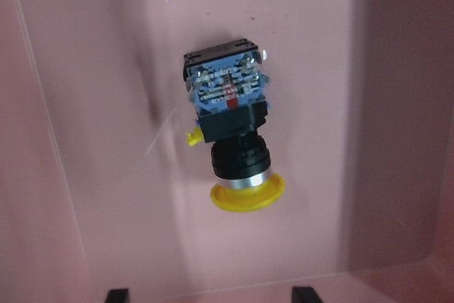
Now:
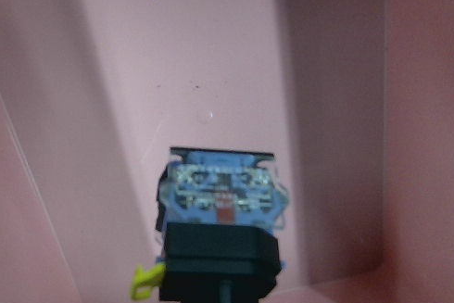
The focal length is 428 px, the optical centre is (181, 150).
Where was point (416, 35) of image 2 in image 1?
out of view
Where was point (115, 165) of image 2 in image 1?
[146, 107]
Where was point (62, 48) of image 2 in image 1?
out of view
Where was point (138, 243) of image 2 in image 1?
[162, 203]
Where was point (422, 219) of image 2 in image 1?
out of view
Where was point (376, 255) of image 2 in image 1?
[425, 241]
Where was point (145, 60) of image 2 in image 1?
out of view
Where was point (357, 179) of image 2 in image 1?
[418, 149]
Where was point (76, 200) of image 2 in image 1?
[96, 146]
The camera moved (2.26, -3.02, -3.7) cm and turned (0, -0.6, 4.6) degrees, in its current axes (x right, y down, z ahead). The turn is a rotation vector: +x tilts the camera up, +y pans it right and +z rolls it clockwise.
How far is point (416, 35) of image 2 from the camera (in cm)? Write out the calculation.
Same point in image 1: out of view, so can't triangulate
Depth by eye ≈ 22.1 cm
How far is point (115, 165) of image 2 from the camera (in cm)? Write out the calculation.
Same point in image 1: (146, 107)
Lens distortion: small
Without the rotation = (146, 107) rotated by (0, 0.6, -4.6) degrees = (147, 110)
Shift in y = 110 - 165 = -55 px
Pixels from centre = 110 - 150 = -40 px
Depth = (focal length · move down - pixels from centre · move ahead) / shift = (428 · (-3.02) - (-40) · (-3.7)) / (-55) = (-1292.56 - 148) / (-55) = -1440.56 / (-55) = 26.2 cm
